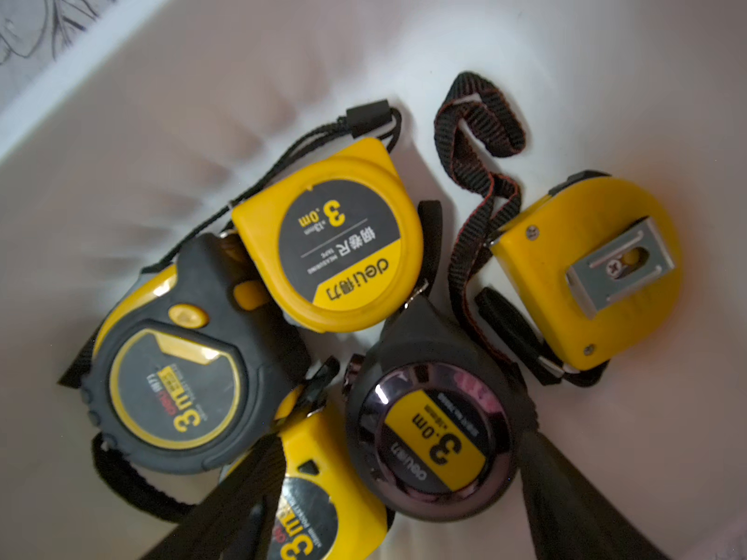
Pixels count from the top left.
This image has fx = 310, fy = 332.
[request] What forward distance along the gripper's axis separates the fingertips from the round black tape measure at [435, 437], in millimetres?
[reply] 7 mm.
[request] The round black tape measure at [435, 437], left or right of the fingertips, and how much, in millimetres?
[reply] Right: 10 mm.
